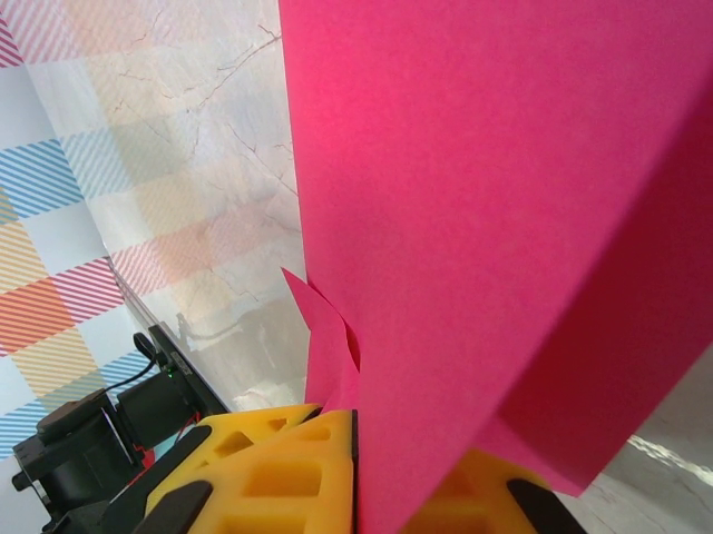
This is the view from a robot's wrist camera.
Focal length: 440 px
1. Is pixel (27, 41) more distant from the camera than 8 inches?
Yes.
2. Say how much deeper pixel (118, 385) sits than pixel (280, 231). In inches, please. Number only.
9.8
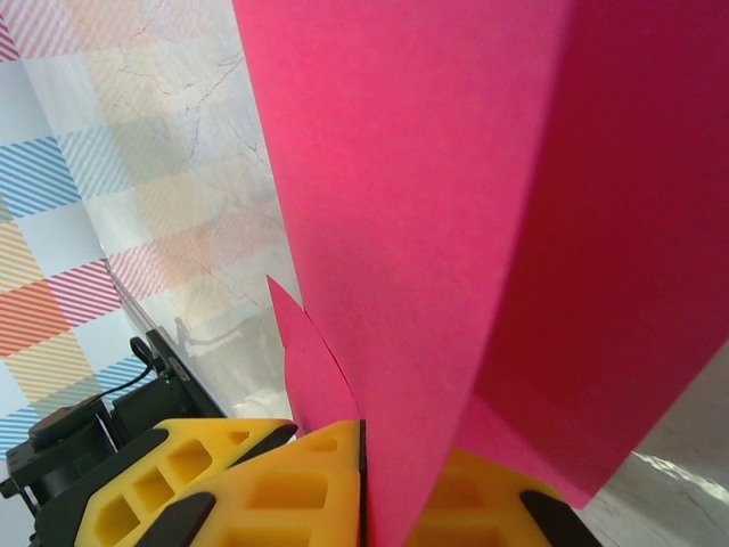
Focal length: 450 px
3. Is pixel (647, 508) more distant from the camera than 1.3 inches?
Yes.
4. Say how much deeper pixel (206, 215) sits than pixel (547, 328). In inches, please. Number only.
4.9
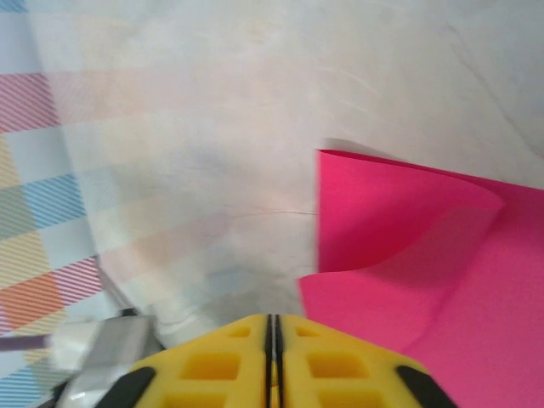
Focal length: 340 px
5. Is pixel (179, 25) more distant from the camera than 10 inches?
No.
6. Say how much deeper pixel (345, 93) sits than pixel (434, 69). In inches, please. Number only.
1.0
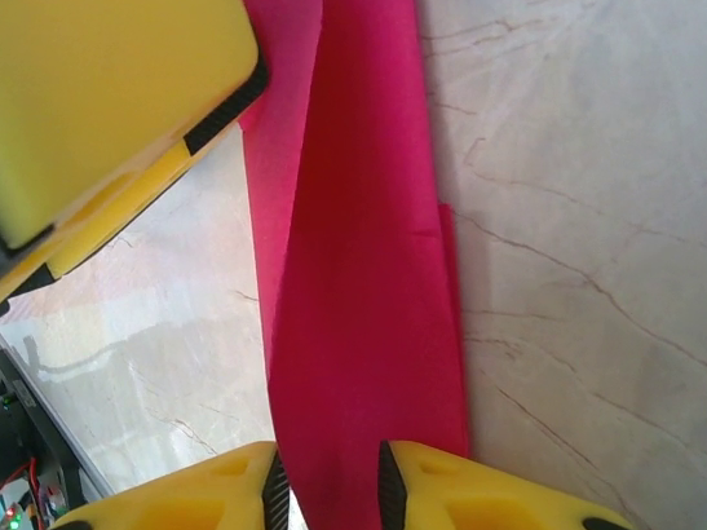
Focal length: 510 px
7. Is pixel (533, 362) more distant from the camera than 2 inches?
Yes.
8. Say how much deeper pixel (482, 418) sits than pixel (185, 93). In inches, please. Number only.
1.1
